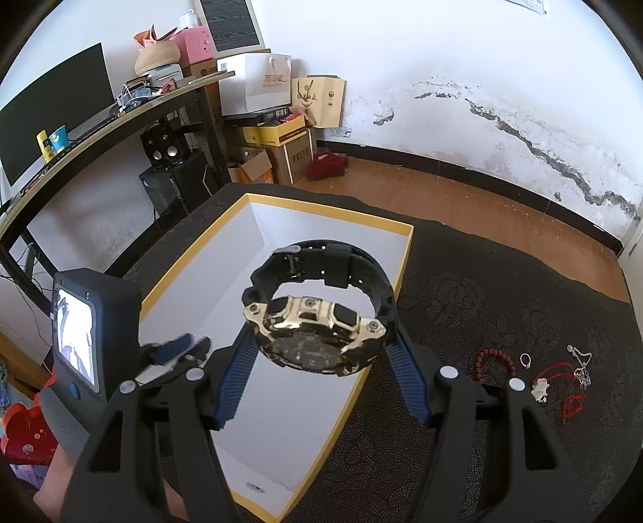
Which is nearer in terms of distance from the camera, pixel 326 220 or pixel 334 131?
pixel 326 220

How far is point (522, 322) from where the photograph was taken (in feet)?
0.880

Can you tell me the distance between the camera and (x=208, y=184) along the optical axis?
3.360 feet

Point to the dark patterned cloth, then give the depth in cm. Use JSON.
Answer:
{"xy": [482, 290], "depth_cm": 31.6}

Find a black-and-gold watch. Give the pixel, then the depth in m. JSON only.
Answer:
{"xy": [317, 318], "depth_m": 0.085}

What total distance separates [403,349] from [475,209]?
53.61 inches

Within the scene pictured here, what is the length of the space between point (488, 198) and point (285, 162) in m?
1.216

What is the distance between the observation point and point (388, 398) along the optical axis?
0.240 meters

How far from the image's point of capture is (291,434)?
0.217m

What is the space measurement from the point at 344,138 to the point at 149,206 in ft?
4.281

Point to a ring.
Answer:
(525, 359)

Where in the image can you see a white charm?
(540, 390)

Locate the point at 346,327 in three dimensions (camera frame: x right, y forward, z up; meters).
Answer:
(0.008, 0.084, -0.022)

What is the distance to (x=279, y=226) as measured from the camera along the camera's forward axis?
36.1 centimetres

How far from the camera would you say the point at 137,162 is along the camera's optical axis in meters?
0.916

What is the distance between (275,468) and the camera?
190 millimetres

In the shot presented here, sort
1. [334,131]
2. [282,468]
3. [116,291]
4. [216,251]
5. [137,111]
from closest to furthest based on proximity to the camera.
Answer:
[116,291] → [282,468] → [216,251] → [137,111] → [334,131]

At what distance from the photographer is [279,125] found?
42.90 inches

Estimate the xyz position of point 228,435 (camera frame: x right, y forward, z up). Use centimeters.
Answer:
(-10.8, 21.5, -19.6)

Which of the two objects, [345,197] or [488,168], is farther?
[488,168]

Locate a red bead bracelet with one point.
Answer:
(495, 358)

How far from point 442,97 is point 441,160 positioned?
1.337 ft

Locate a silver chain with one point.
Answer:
[582, 364]
